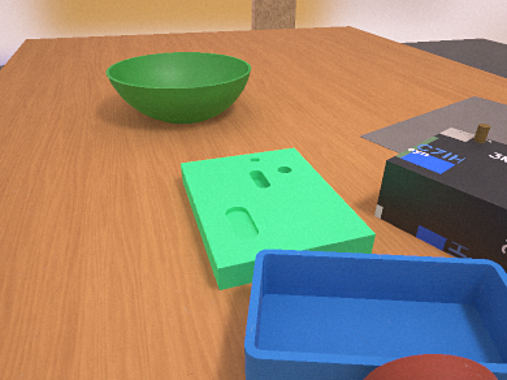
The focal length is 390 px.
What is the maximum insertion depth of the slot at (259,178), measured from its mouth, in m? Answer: 0.008
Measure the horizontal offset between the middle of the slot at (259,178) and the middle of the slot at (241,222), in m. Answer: 0.057
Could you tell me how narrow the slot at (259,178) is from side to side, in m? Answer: 0.010
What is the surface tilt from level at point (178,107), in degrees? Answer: 58
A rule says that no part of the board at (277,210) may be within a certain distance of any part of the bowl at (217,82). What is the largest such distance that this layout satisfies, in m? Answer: 0.090
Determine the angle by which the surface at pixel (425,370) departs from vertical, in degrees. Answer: 72
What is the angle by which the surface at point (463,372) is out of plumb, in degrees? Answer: 80
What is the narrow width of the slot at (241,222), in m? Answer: 0.015
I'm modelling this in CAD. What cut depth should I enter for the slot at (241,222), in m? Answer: 0.004
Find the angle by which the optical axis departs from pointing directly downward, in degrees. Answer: 59
